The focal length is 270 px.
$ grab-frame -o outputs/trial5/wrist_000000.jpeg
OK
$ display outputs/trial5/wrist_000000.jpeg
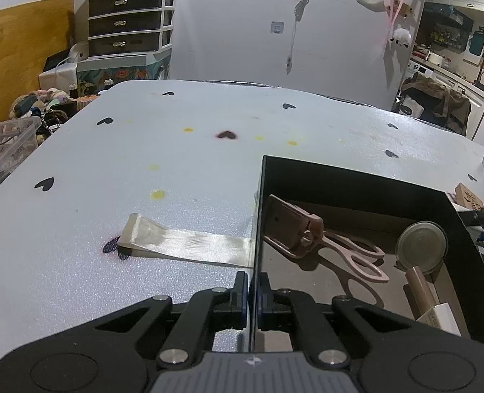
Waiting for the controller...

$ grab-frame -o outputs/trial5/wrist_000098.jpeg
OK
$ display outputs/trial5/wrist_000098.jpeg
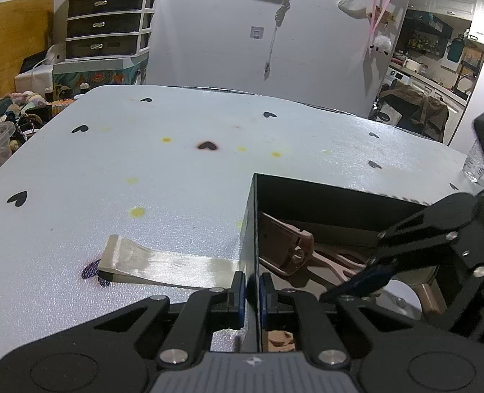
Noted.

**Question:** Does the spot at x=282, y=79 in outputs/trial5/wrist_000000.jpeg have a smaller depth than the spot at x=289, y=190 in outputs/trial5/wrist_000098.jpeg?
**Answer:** No.

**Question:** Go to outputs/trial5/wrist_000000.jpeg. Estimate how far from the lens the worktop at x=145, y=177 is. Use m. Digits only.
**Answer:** 0.303

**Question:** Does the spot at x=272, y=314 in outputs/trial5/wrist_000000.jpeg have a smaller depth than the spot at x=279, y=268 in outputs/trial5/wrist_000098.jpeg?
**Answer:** Yes.

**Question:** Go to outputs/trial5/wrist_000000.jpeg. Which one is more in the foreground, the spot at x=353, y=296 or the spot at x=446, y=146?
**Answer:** spot at x=353, y=296

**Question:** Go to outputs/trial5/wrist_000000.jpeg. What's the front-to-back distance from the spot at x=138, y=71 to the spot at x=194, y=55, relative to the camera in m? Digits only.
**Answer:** 0.235

